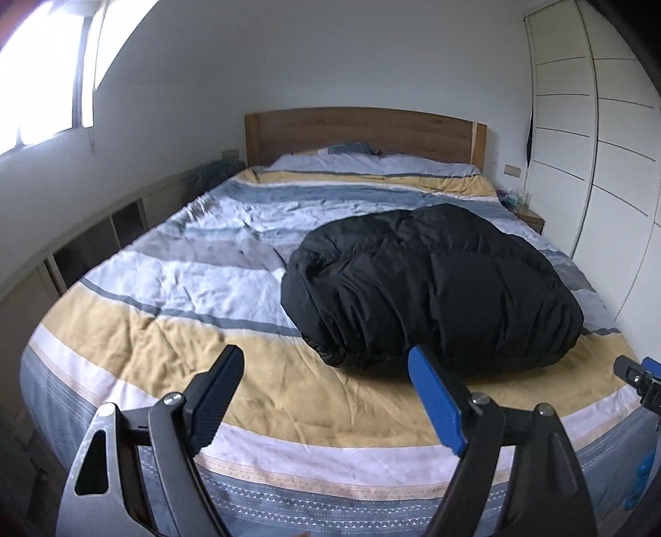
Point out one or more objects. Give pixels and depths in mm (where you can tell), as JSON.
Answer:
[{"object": "black padded jacket", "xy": [434, 285], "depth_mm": 333}, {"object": "bed", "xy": [124, 343], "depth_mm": 399}, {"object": "wooden headboard", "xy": [363, 132], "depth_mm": 1592}, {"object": "striped quilt", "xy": [198, 264], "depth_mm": 620}, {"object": "small bedside table", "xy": [531, 217], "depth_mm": 1362}, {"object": "window", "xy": [45, 74]}]

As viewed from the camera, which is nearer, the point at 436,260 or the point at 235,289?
the point at 436,260

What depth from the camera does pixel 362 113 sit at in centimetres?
151.8

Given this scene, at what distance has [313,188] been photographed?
4.100 feet

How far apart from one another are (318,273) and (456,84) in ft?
6.36

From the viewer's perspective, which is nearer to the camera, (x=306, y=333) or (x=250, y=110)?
(x=306, y=333)

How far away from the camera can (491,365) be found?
30.6cm

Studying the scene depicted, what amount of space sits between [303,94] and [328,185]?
898 mm

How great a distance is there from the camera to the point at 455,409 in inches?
2.85

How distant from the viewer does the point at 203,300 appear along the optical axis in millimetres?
498

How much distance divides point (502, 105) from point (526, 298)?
6.505 feet

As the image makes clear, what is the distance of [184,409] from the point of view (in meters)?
0.07

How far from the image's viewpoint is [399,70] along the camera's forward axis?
130.8 cm

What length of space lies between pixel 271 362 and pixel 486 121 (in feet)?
6.93

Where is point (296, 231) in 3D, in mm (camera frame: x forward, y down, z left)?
(796, -154, 101)

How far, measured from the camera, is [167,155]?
1.43 m

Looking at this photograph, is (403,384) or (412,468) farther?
(403,384)

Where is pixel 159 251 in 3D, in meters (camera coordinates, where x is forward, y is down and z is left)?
(0.666, -0.088, 0.524)
